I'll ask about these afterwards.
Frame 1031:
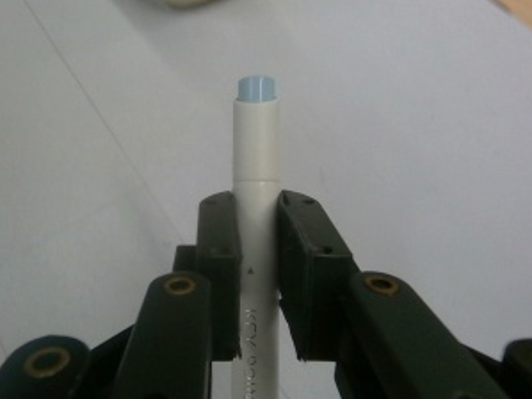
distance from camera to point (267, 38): 26.3 centimetres.
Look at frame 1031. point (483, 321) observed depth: 19.9 centimetres.
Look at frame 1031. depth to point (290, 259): 8.5 centimetres.
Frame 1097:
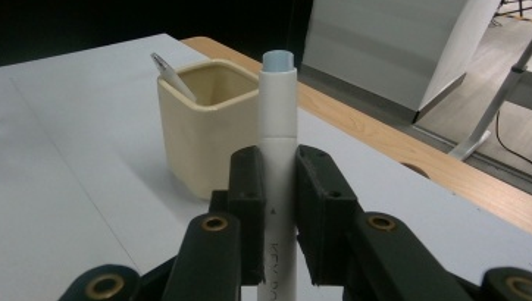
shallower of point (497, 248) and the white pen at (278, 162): The white pen at (278, 162).
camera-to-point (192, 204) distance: 30.2 centimetres.
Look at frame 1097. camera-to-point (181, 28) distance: 109.0 centimetres.
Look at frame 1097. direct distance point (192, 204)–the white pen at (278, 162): 22.8 centimetres.
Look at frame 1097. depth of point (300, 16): 173.9 centimetres.
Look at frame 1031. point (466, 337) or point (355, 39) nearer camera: Point (466, 337).
